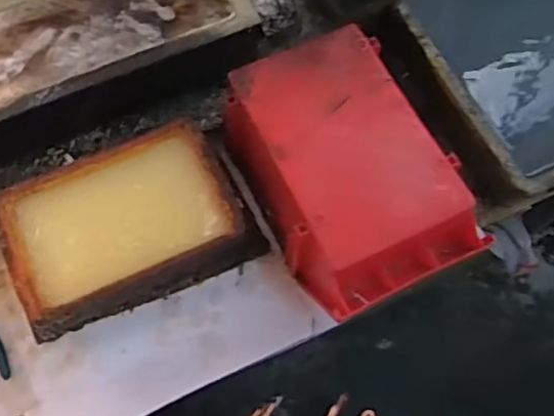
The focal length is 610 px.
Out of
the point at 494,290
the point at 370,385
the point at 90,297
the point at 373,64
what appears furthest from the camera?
the point at 494,290

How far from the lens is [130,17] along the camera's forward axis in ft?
1.991

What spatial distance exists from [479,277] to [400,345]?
281 mm

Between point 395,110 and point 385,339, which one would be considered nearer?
point 395,110

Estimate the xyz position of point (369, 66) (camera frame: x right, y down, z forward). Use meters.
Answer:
(0.085, -0.131, 0.563)

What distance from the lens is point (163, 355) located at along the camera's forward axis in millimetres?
562

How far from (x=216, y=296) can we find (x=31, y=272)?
0.170 metres

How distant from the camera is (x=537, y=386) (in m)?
1.245

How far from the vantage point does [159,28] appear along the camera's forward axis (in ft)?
1.979

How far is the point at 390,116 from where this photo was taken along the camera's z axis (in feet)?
1.765

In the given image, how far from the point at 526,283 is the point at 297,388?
2.178 ft

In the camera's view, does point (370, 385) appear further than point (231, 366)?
Yes

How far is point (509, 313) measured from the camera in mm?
1580

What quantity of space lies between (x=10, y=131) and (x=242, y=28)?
265 mm

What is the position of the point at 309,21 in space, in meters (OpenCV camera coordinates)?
(0.039, -0.224, 0.730)

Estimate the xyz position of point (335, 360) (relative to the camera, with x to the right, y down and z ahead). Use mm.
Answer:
(134, 349, 1397)

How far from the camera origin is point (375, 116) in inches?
21.22

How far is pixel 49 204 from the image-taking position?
552 mm

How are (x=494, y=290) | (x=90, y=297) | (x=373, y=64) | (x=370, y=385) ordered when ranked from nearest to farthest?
(x=90, y=297) → (x=373, y=64) → (x=370, y=385) → (x=494, y=290)

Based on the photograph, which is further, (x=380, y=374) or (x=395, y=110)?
(x=380, y=374)

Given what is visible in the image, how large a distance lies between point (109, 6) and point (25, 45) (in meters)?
0.091

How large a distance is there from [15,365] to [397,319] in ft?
3.463

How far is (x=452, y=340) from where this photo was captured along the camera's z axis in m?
1.765
